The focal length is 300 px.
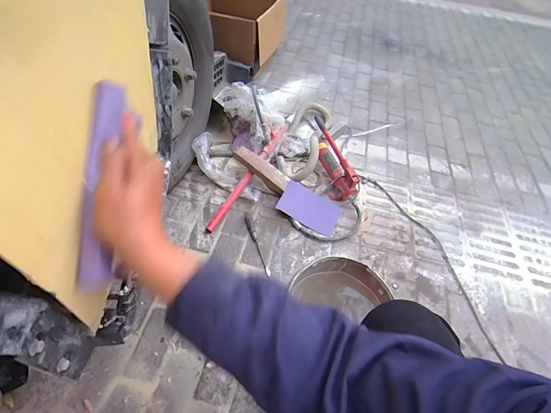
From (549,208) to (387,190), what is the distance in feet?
2.181

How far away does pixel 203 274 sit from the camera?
32.6cm

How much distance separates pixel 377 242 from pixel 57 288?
0.995 metres

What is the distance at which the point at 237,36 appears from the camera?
1512mm

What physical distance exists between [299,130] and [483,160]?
0.905 meters

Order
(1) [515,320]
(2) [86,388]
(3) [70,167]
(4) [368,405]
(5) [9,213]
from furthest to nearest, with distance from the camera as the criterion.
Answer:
1. (1) [515,320]
2. (2) [86,388]
3. (3) [70,167]
4. (4) [368,405]
5. (5) [9,213]

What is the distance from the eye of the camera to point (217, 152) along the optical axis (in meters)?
1.277

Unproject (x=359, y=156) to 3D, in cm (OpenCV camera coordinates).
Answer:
(39.0, -23.1, 137.1)

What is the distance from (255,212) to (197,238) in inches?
9.15

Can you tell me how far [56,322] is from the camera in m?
0.338

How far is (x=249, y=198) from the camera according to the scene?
1138 mm

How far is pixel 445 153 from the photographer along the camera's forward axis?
1.463 metres

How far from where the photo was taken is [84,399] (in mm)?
738

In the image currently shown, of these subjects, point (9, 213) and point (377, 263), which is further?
point (377, 263)

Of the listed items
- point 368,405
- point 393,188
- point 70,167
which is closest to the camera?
point 368,405

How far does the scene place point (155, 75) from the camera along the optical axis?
55.6 cm

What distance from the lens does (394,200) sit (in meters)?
1.222

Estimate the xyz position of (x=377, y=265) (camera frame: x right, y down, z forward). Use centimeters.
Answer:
(35.6, 20.7, 103.2)

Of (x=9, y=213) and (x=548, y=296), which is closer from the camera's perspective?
(x=9, y=213)

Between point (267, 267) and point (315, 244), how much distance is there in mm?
197

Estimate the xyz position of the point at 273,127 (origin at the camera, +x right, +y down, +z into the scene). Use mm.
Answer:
(-11, -338, 1263)

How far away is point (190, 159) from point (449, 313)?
42.39 inches

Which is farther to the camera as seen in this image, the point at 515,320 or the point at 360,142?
the point at 360,142
